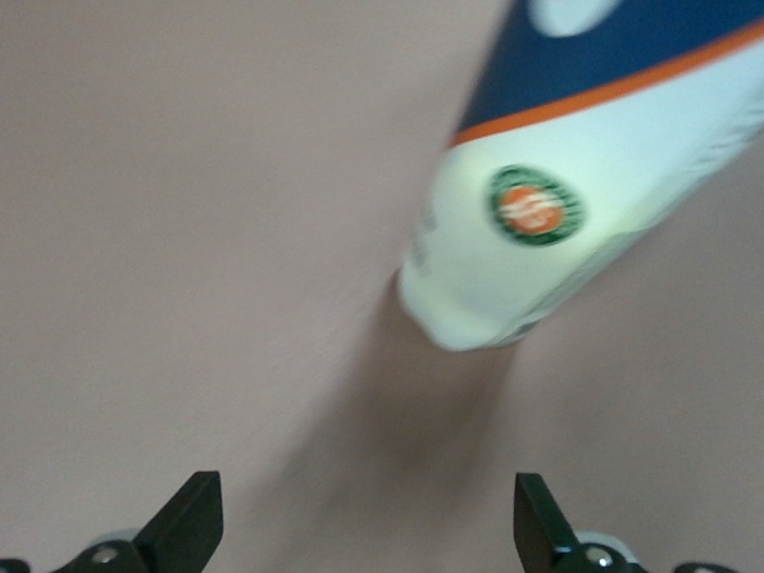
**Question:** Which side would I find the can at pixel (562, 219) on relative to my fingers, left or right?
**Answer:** Right

